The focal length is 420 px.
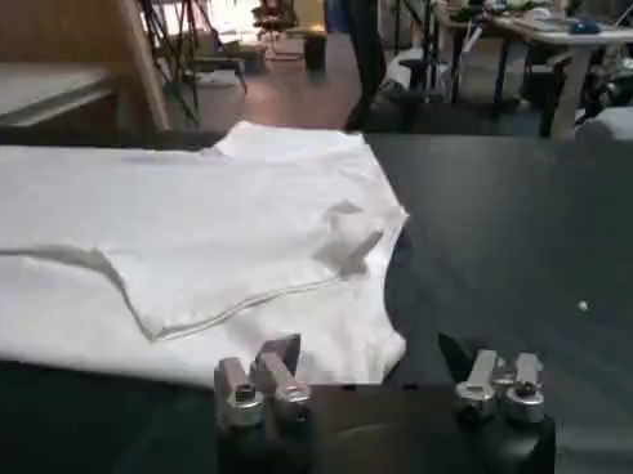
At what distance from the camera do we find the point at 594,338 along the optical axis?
25.0cm

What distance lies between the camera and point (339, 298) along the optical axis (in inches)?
11.42

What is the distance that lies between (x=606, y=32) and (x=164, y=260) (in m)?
1.499

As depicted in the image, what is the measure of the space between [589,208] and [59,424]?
44.9cm

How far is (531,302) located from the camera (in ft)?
0.926

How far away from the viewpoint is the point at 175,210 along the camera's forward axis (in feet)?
1.385

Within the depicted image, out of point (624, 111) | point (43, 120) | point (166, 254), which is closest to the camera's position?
point (166, 254)

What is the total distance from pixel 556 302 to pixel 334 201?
0.216 meters

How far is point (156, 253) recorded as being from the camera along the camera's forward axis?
35.6cm

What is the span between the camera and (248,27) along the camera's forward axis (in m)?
5.613

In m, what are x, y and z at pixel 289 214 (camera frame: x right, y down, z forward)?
(-0.024, -0.021, 0.399)

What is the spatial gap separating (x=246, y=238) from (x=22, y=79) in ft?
3.643

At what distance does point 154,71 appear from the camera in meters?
1.183

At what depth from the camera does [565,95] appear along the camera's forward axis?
57.51 inches

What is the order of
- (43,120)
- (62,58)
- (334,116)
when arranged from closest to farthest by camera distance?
(43,120)
(62,58)
(334,116)

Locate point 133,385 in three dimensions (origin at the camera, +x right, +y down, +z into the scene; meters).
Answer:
(-0.106, 0.086, 0.251)

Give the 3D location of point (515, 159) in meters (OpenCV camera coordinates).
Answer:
(0.243, -0.095, 0.496)

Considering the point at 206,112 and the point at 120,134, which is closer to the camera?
the point at 120,134

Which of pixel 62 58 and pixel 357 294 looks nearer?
pixel 357 294

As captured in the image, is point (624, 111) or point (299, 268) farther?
point (624, 111)

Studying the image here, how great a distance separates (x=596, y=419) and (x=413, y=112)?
1.434m

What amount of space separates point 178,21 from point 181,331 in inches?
191.17

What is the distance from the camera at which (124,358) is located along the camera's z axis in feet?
0.849
